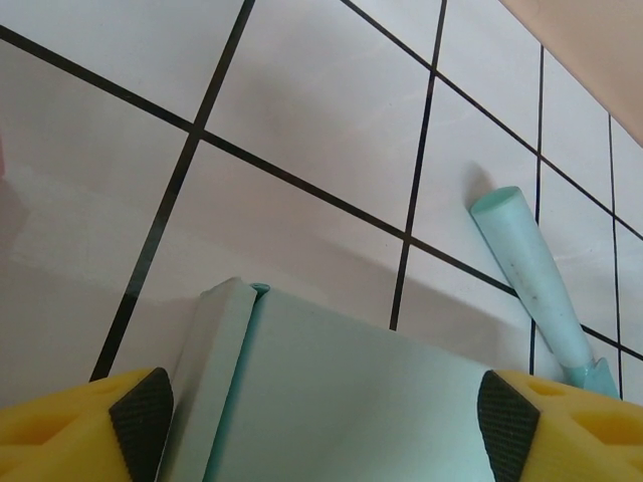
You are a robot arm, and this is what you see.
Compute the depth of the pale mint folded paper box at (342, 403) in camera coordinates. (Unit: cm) 9.2 cm
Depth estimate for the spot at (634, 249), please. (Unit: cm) 31.1 cm
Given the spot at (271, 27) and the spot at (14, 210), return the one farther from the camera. The spot at (271, 27)
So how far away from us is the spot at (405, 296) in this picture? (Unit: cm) 17.2 cm
